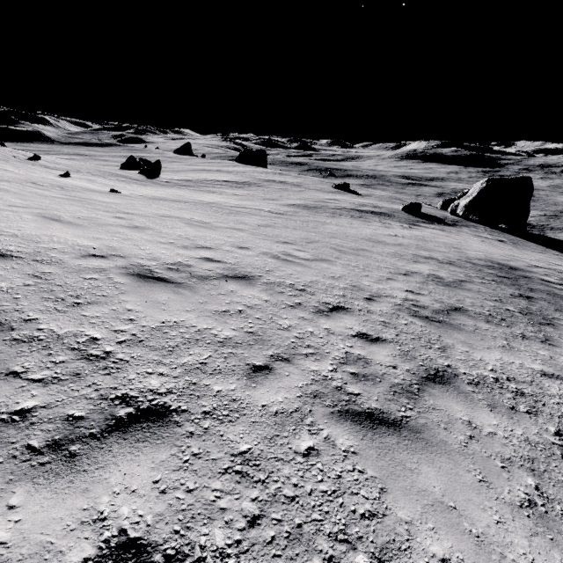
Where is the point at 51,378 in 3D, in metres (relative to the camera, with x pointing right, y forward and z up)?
(-2.10, 2.57, -0.89)

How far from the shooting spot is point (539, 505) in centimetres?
267

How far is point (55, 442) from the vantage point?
2.08 metres

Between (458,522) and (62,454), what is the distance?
3.11m

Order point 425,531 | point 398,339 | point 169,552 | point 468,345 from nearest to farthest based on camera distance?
point 169,552 < point 425,531 < point 398,339 < point 468,345

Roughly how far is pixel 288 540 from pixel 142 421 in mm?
1448

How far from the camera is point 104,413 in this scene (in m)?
2.39

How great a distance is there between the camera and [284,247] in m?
10.2

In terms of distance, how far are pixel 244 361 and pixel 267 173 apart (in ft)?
202

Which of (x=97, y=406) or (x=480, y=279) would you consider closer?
(x=97, y=406)

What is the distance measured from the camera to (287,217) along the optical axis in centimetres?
1855

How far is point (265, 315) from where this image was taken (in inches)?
190

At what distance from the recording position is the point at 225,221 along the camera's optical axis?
1295 centimetres

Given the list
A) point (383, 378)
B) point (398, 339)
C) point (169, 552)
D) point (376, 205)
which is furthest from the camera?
point (376, 205)

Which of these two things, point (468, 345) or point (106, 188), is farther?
point (106, 188)

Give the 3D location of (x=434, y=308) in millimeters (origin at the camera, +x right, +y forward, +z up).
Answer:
(3977, 7336, -699)

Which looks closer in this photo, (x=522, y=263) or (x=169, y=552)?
(x=169, y=552)

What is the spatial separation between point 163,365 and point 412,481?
2690 mm

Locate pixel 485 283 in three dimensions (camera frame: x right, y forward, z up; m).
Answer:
(8.02, 11.09, -0.09)

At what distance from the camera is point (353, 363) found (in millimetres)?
4102

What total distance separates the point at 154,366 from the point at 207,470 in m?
1.30

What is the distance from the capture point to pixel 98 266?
4.98 meters

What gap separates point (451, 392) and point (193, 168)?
69.7m
